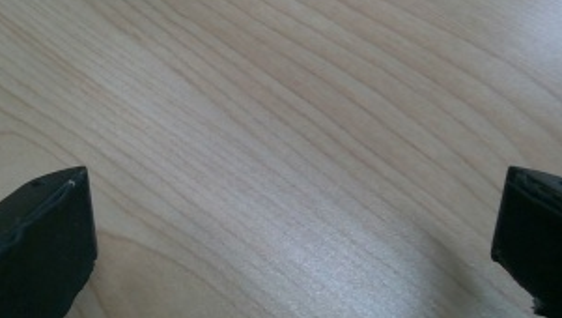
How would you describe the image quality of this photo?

The image is somewhat soft and grainy.

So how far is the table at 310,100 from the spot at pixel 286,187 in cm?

approximately 3.2cm

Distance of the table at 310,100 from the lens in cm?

approximately 13.3cm

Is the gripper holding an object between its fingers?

No, there is nothing between the gripper's fingers.

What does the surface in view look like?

It is a light brown surface with a visible wood-grain pattern.

